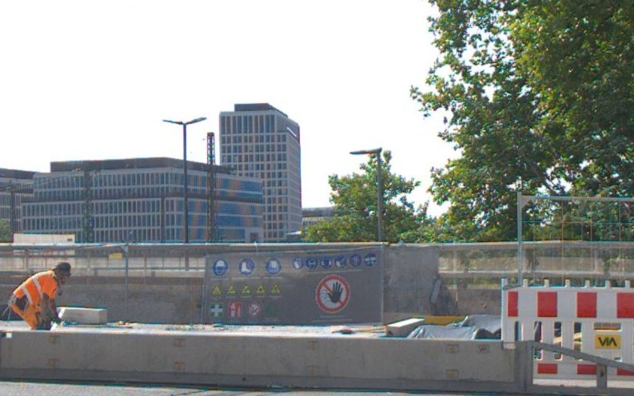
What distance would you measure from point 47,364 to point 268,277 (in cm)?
960

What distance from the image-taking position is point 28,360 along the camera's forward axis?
14496 millimetres

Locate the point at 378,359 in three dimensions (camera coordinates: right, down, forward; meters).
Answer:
(0.64, 1.61, 13.42)

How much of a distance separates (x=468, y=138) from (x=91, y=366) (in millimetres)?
13305

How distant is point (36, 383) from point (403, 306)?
33.5 ft

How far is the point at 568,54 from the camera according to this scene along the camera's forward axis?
24597 mm

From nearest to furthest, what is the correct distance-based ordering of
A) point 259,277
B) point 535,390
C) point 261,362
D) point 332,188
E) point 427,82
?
point 535,390 → point 261,362 → point 259,277 → point 427,82 → point 332,188

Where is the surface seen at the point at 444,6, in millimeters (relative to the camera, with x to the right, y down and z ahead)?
(2939, -4211, 29791)

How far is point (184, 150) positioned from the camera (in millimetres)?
50298

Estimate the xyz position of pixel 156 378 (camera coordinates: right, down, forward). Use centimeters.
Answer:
(-174, 187, 1407)

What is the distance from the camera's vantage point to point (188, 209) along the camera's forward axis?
5018cm

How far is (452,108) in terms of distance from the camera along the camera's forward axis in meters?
28.2

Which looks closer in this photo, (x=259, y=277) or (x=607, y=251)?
(x=607, y=251)

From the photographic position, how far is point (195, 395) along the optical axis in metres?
12.8

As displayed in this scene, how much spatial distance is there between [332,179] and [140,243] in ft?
139

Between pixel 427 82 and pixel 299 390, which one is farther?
pixel 427 82

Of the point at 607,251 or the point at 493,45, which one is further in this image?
the point at 493,45

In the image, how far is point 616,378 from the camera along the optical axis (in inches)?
565

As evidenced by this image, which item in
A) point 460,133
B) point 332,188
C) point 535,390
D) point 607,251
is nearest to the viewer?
point 535,390

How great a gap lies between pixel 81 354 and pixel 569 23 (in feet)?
43.6

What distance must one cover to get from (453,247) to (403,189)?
4635cm

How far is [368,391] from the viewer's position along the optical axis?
13.0 meters

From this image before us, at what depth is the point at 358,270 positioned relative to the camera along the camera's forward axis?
2331cm
